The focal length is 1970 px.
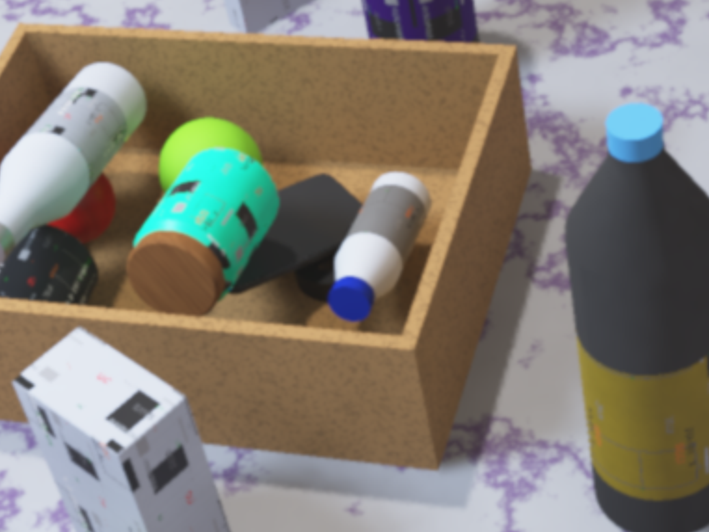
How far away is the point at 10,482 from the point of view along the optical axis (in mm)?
1367

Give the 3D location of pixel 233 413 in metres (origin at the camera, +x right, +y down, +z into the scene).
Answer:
(-0.082, 0.100, 1.330)

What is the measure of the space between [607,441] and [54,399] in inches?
13.20

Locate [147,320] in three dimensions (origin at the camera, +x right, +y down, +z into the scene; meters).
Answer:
(-0.135, 0.036, 1.287)

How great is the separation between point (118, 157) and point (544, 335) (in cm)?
41.0

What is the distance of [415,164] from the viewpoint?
152.7 centimetres

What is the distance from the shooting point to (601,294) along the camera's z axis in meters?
1.10

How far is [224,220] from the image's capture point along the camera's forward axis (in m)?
1.32

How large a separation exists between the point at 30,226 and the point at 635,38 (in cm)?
53.1

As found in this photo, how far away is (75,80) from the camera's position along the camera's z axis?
149.7 centimetres

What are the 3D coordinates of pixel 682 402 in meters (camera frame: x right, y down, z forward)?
(0.192, 0.080, 1.157)

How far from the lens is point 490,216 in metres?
1.40

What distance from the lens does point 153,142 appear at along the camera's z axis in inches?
62.55

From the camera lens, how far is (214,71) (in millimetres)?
1514

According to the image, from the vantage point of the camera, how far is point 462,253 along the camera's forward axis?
1.33m
